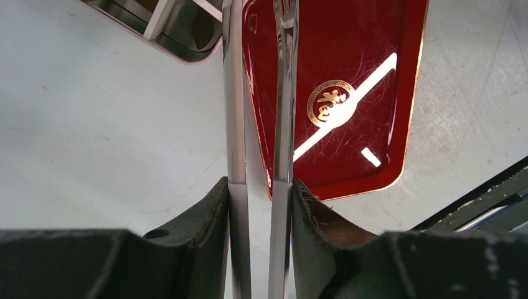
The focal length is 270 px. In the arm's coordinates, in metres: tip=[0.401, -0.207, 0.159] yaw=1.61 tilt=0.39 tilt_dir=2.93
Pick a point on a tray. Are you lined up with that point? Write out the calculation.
Tray: at (348, 37)
Where the gripper would land: (248, 98)
Offset right in the picture ≈ 0.098 m
Offset up in the picture ≈ 0.057 m
Picture right, in the arm's axes = (cos(yaw), sin(yaw)) = (cos(1.61), sin(1.61)) = (-0.039, 0.999)
Picture up, in the arm's axes = (-sin(yaw), cos(yaw)) = (-0.999, -0.039)
Move = offset right × picture right + offset up × picture up = 0.098 × (-0.039, 0.999) + 0.057 × (-0.999, -0.039) = (-0.061, 0.096) m
Target = tip + move = (0.401, -0.207) + (-0.061, 0.096) = (0.340, -0.111) m
Length of the move = √((-0.061)² + 0.096²) = 0.114 m
Lined up (within 0.02 m)? 0.114 ≥ 0.02, so no
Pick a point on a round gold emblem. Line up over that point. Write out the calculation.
Round gold emblem: at (331, 103)
Where the gripper would land: (248, 98)
Offset right in the picture ≈ 0.089 m
Offset up in the picture ≈ -0.008 m
Picture right, in the arm's axes = (cos(yaw), sin(yaw)) = (cos(1.61), sin(1.61)) = (-0.039, 0.999)
Picture up, in the arm's axes = (-sin(yaw), cos(yaw)) = (-0.999, -0.039)
Move = offset right × picture right + offset up × picture up = 0.089 × (-0.039, 0.999) + (-0.008) × (-0.999, -0.039) = (0.005, 0.089) m
Target = tip + move = (0.401, -0.207) + (0.005, 0.089) = (0.406, -0.118) m
Length of the move = √(0.005² + 0.089²) = 0.089 m
Lined up before moving (within 0.02 m)? 0.089 ≥ 0.02, so no
